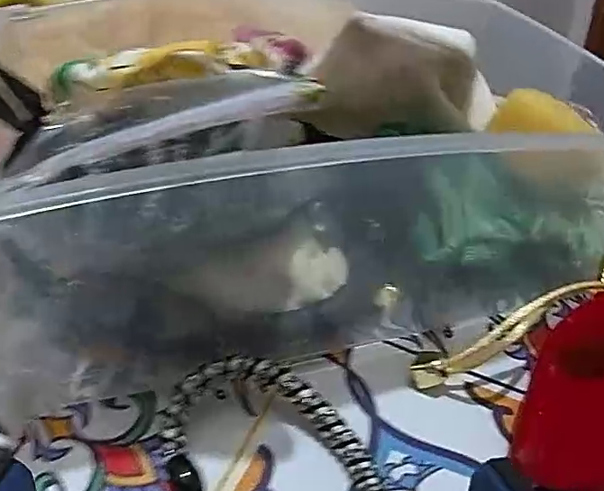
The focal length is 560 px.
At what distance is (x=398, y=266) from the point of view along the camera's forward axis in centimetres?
15.0

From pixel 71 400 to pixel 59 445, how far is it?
0.044 feet

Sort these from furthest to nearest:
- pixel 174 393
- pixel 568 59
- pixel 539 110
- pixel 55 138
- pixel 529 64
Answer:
pixel 529 64, pixel 568 59, pixel 539 110, pixel 174 393, pixel 55 138

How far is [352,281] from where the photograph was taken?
0.481ft

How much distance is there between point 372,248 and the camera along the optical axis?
0.140 m

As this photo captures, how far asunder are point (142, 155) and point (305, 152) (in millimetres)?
33

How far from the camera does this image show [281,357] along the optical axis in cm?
16.2

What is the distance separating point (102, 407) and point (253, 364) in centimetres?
4.6

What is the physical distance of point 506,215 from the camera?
5.92 inches

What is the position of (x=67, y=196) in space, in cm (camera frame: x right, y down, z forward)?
(-4.4, -1.0, 9.7)

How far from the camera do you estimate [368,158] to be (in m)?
0.118

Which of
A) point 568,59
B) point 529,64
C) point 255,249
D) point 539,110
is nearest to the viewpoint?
point 255,249

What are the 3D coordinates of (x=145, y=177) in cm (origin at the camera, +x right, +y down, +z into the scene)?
(-3.0, -1.4, 10.3)

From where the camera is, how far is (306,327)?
0.155 metres

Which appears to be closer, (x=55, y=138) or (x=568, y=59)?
(x=55, y=138)

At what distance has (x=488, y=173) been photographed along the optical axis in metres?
0.135

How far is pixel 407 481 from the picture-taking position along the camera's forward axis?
0.137m

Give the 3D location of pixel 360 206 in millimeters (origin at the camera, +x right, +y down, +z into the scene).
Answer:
(13, -9, 128)

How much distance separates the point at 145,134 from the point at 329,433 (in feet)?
0.302

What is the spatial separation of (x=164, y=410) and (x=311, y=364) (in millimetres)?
46

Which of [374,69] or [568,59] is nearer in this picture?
[374,69]

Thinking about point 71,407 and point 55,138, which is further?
point 71,407

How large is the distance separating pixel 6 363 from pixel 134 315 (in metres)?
0.035
